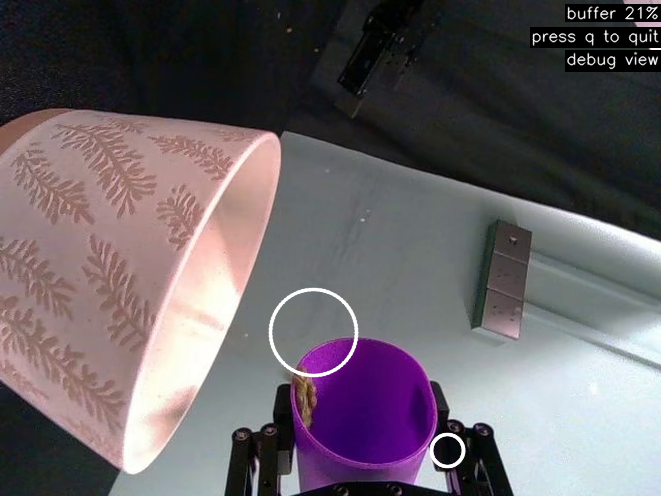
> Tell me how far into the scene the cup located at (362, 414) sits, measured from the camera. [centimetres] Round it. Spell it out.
sixteen centimetres
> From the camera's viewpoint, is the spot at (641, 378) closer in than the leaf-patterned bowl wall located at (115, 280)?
no
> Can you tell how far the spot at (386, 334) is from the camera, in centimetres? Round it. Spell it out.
eighty-two centimetres
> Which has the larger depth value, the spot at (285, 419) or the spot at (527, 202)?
the spot at (527, 202)
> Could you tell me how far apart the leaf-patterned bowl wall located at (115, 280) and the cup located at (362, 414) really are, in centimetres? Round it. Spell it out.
eleven centimetres
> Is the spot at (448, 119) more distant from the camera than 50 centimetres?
yes
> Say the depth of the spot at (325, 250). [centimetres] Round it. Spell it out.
eighty-six centimetres
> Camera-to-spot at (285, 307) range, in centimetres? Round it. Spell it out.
eighty centimetres
